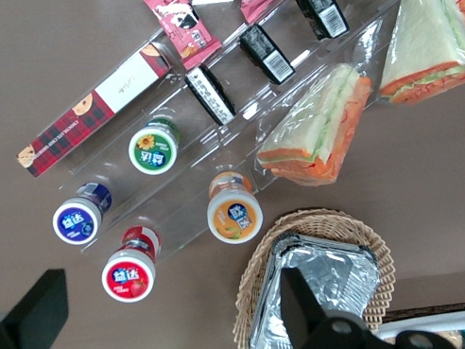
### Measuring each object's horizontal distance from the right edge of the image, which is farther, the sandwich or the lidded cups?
the lidded cups

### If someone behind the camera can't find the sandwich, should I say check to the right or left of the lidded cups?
right

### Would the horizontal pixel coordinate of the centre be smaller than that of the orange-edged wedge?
yes

